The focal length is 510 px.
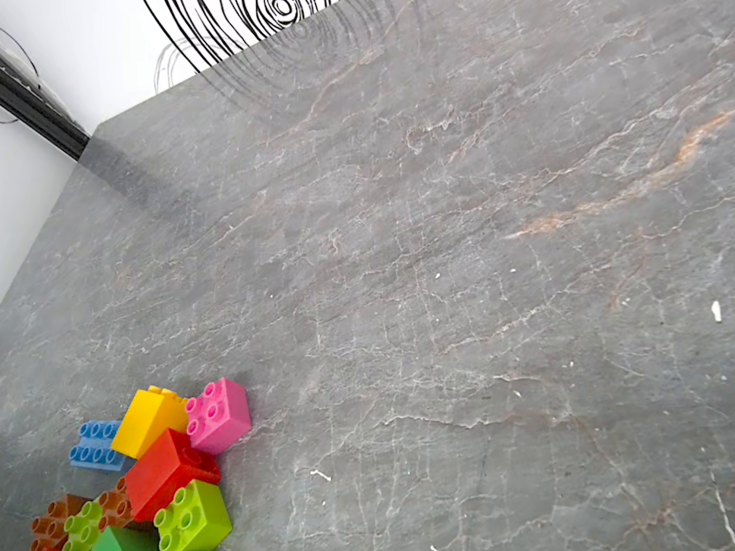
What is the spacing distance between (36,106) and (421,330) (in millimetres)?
773

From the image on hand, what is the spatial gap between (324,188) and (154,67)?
43.9cm

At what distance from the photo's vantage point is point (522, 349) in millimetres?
241

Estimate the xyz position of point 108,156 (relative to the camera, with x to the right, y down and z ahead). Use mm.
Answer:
(-335, -142, 733)

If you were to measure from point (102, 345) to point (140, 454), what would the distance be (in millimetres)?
191

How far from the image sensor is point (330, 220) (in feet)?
1.260

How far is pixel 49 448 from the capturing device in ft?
1.478

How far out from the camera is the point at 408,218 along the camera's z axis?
0.337 meters

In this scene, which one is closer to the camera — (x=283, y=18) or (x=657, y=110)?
(x=657, y=110)

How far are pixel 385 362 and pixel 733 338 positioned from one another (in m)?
0.170

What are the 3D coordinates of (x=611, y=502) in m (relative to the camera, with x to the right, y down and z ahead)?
(0.097, 0.084, 0.185)

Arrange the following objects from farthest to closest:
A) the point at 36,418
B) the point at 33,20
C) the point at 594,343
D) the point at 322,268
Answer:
the point at 33,20, the point at 36,418, the point at 322,268, the point at 594,343

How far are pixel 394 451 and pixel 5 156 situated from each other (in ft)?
2.524

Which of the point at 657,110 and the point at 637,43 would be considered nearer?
the point at 657,110

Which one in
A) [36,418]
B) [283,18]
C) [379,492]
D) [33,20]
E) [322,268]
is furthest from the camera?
[33,20]

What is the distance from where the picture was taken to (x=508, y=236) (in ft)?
0.924

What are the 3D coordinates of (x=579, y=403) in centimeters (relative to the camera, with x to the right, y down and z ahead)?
(9.4, 5.3, 21.2)

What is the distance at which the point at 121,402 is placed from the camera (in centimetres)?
42.2

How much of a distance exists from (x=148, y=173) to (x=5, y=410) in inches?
10.57

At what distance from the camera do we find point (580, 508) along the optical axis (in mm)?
191

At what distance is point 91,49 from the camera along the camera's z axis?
73.7cm

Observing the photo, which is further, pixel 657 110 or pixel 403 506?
pixel 657 110

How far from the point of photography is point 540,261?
26.1 cm
